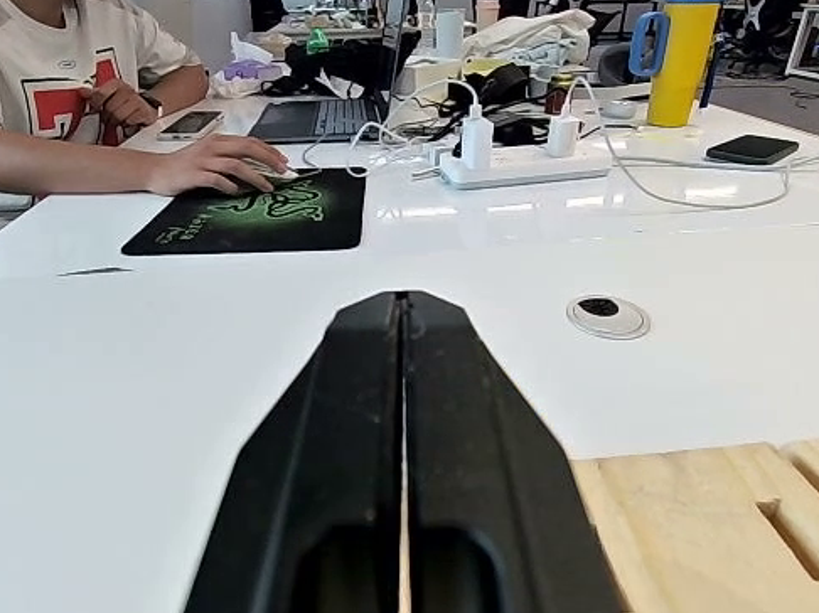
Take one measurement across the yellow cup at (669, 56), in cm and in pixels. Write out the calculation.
True size: about 12.2 cm
Endpoints: (632, 48), (706, 65)
Size in pixels = sqrt((706 - 632)^2 + (65 - 48)^2) = 76 px
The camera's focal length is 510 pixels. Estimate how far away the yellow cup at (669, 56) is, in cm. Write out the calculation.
Distance from the camera = focal length * true size / size in pixels = 510 * 12.2 / 76 = 81.9 cm
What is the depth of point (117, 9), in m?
1.048
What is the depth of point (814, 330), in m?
0.366
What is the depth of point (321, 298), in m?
0.428
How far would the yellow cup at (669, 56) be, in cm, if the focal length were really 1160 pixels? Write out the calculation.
Distance from the camera = focal length * true size / size in pixels = 1160 * 12.2 / 76 = 186.2 cm
